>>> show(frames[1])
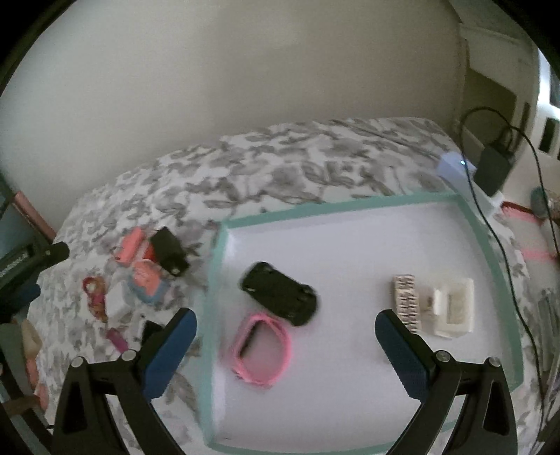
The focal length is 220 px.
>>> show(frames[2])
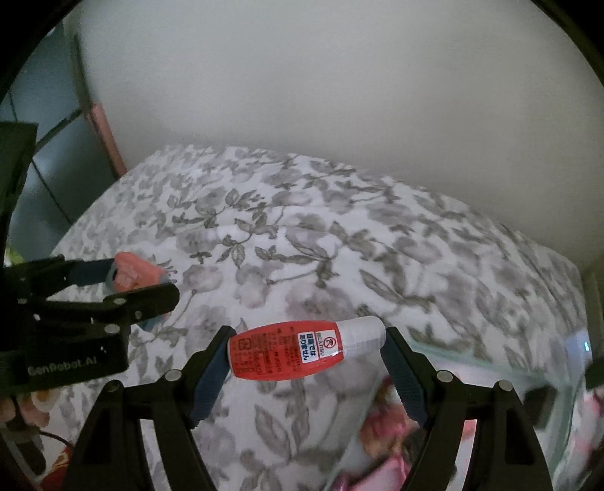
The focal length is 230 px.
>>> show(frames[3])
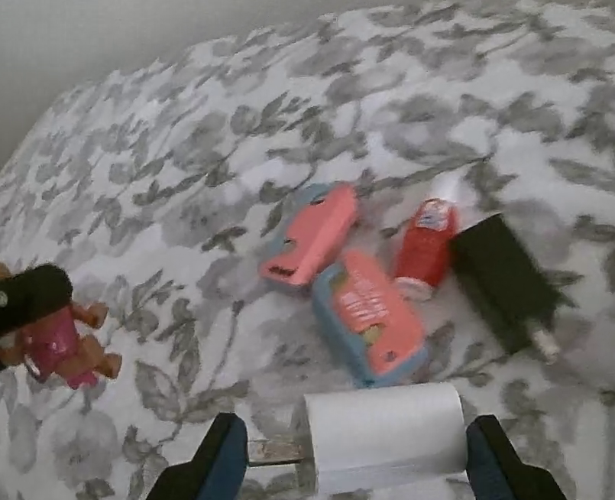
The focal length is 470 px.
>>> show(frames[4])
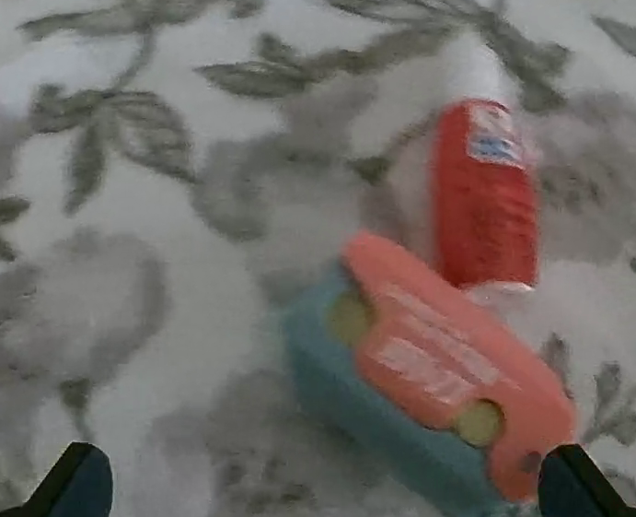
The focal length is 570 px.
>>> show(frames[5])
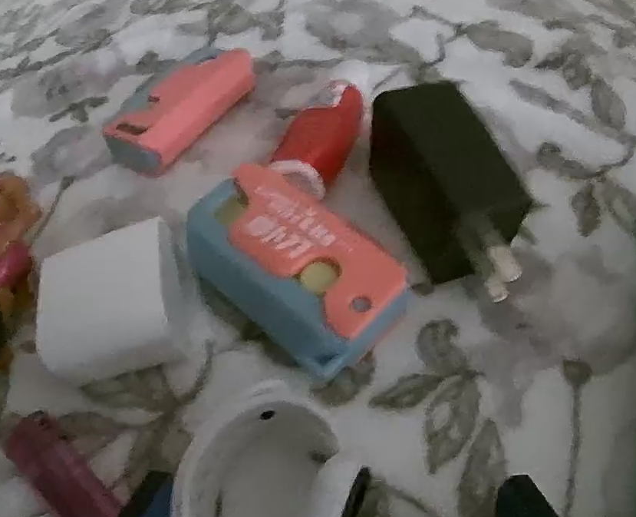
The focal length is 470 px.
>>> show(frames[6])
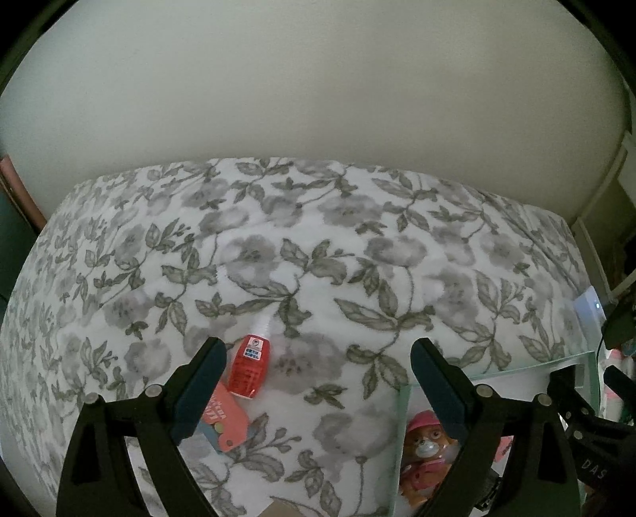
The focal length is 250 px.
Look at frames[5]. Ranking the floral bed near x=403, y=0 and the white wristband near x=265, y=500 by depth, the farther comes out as the floral bed.
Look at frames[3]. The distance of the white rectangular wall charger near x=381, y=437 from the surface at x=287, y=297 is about 0.174 m.
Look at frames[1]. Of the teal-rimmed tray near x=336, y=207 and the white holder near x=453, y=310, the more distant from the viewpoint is the teal-rimmed tray.
